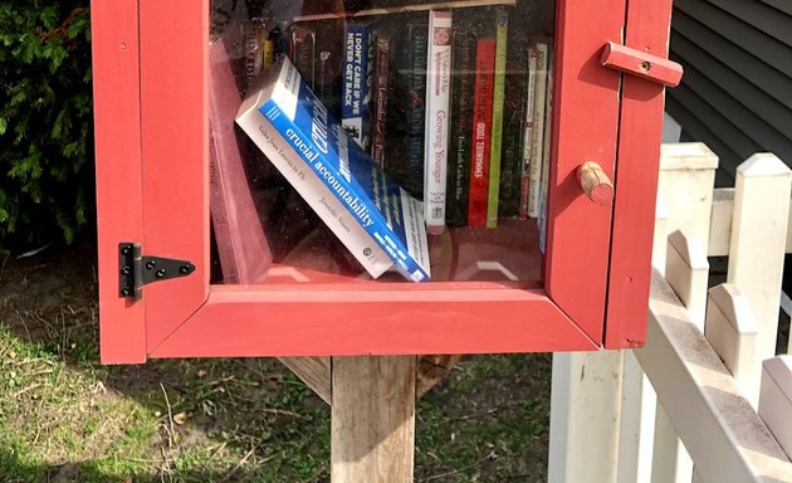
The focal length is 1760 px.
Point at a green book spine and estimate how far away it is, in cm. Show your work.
Location: (497, 123)
Opposite edges: (492, 227), (502, 10)
Size in the image = √((502 − 492)² + (227 − 10)²) = 217 px
Actual size ≈ 21.9 cm
Depth = focal length × actual size ÷ size in the image = 1760 × 21.9 ÷ 217 = 177.6 cm
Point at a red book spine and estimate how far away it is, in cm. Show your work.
Location: (482, 131)
Opposite edges: (477, 225), (485, 39)
Size in the image = √((485 − 477)² + (225 − 39)²) = 186 px
Actual size ≈ 18.8 cm
Depth = focal length × actual size ÷ size in the image = 1760 × 18.8 ÷ 186 = 177.9 cm
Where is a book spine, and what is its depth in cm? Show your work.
Location: (436, 121)
Opposite edges: (434, 232), (439, 13)
Size in the image = √((439 − 434)² + (232 − 13)²) = 219 px
Actual size ≈ 22.1 cm
Depth = focal length × actual size ÷ size in the image = 1760 × 22.1 ÷ 219 = 177.6 cm
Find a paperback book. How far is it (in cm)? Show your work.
Location: (335, 174)
Opposite edges: (257, 86), (428, 279)
Size in the image = √((428 − 257)² + (279 − 86)²) = 258 px
Actual size ≈ 25.8 cm
Depth = focal length × actual size ÷ size in the image = 1760 × 25.8 ÷ 258 = 176.0 cm
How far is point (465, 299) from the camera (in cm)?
175.0
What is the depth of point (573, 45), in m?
1.70
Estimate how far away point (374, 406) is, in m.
2.07
